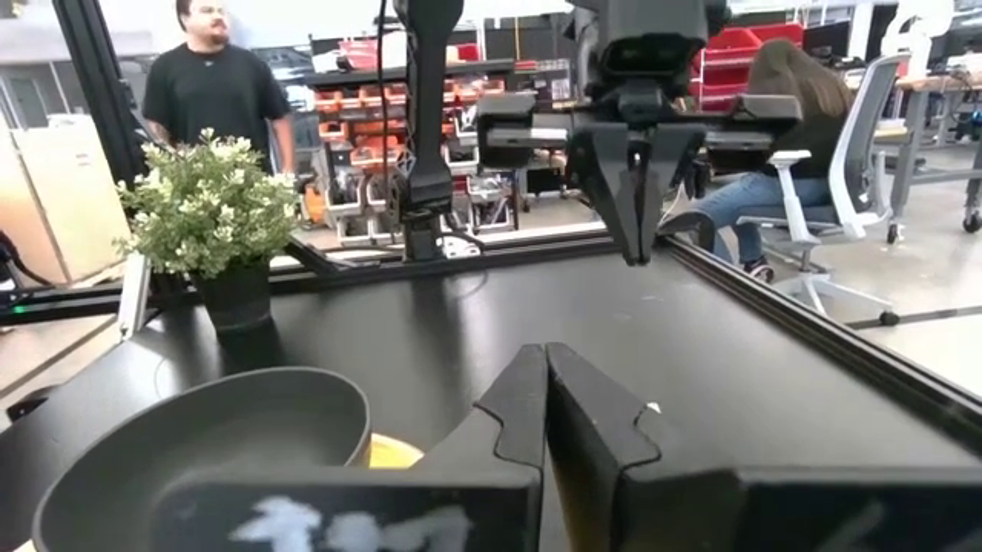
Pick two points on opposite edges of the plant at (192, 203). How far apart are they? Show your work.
True size ≈ 16.9 cm
Edge pixels: (123, 201), (293, 206)
Size in pixels = √((293 − 123)² + (206 − 201)²) = 170 px
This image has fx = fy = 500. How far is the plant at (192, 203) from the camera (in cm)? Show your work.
Depth = focal length × true size / size in pixels = 500 × 16.9 / 170 = 49.7 cm
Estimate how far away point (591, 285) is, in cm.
61.7
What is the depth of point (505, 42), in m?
3.355
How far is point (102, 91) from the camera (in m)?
0.568
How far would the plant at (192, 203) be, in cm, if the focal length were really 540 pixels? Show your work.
Depth = focal length × true size / size in pixels = 540 × 16.9 / 170 = 53.7 cm
